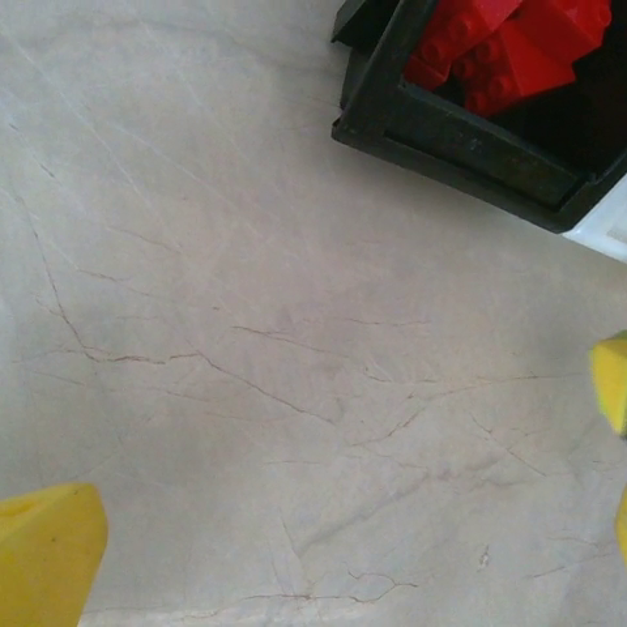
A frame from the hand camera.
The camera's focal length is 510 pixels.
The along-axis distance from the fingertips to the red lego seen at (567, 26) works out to 170 millimetres.
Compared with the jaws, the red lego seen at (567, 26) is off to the right.
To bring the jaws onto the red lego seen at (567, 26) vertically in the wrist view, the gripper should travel 87 millimetres up.
